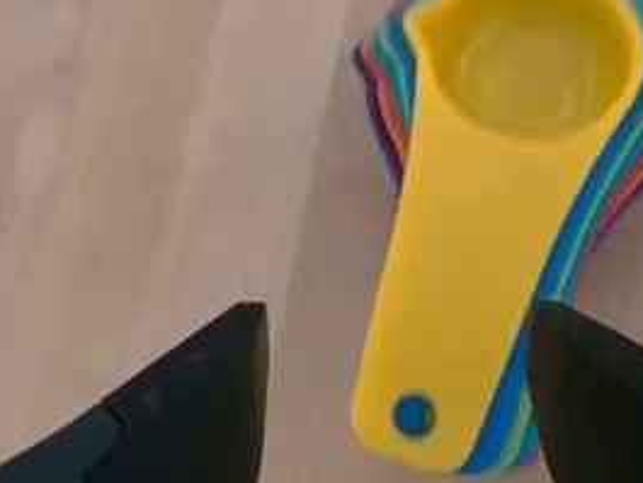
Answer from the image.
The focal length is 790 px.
Query: Which one's further back, point column 462, row 13 or point column 289, row 374?
Result: point column 289, row 374
Query: Which one's further back, point column 450, row 86 or point column 3, row 185?
Result: point column 3, row 185
Query: Which one's further back, point column 554, row 23 or point column 42, row 399?
Result: point column 42, row 399
